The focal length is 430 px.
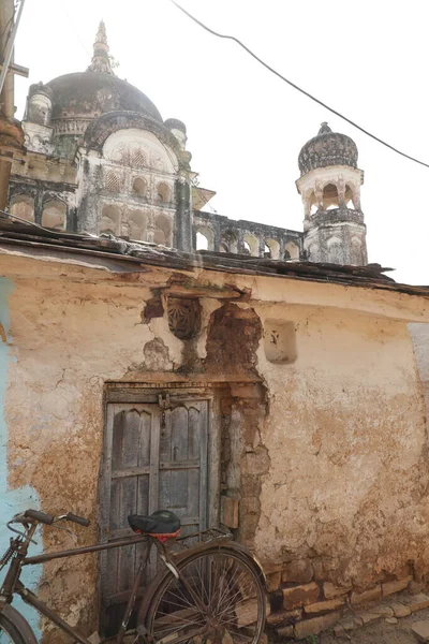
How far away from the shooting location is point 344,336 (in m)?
4.12

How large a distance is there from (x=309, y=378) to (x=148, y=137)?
1198 centimetres

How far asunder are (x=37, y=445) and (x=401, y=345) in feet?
11.7

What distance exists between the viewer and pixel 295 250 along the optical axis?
669 inches

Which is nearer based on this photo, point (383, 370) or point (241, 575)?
point (241, 575)

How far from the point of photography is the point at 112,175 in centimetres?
1302

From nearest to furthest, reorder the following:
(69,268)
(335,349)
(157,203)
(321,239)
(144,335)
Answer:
1. (69,268)
2. (144,335)
3. (335,349)
4. (157,203)
5. (321,239)

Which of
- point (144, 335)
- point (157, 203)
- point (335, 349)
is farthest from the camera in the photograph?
point (157, 203)

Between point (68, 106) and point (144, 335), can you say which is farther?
point (68, 106)

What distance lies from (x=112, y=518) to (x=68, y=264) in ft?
6.45

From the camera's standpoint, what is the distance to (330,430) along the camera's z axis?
3.91m

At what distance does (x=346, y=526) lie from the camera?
385 cm

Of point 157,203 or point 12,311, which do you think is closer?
point 12,311

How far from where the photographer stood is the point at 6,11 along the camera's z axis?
4.78m

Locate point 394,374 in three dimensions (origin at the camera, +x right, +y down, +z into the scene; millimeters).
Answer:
(1815, 526, 4336)

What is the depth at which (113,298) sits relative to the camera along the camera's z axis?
10.7 ft

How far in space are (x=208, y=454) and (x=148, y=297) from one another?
1460mm

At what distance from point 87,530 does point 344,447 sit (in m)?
2.31

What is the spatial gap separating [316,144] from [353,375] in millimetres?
15771

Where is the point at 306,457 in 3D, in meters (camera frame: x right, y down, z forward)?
(0.81, 1.19, 3.77)

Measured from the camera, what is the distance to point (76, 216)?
1243 centimetres

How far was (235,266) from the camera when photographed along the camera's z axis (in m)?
3.12

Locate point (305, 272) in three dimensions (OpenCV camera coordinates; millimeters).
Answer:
(723, -398, 3424)
